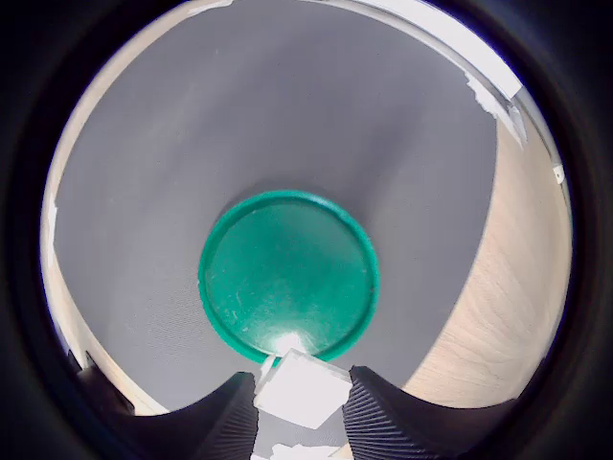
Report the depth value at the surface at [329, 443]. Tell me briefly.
Estimated at 12.4 cm.
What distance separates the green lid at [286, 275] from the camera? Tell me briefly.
Around 12.7 cm.
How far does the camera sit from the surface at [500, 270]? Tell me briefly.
Looks like 14.0 cm.
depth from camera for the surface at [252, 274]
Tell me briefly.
12.6 cm or so.
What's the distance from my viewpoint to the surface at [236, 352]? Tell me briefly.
Looks like 12.6 cm.
